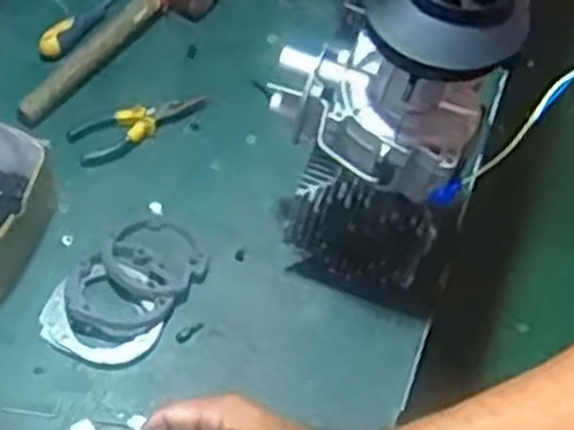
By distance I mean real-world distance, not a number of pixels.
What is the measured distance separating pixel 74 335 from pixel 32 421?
90 mm

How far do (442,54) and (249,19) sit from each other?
470 mm

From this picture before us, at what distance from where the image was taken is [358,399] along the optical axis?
0.814 metres

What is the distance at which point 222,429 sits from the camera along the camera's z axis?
51.7 centimetres

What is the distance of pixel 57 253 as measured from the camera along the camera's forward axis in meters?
0.832

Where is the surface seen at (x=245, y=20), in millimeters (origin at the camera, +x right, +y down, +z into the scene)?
(-54, -228, 1029)

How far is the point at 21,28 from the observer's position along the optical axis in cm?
98.5

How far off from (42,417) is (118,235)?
0.200 m

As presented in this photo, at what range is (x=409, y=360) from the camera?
828 mm

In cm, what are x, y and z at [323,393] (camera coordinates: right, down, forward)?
(3.0, 16.7, 81.4)

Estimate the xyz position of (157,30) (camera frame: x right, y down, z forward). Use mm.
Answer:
(-151, -211, 985)

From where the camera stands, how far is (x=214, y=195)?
35.43 inches

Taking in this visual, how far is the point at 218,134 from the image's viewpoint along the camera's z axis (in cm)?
94.2

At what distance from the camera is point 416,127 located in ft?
2.242

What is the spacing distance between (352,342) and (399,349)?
4.3cm

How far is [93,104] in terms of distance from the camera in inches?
36.04
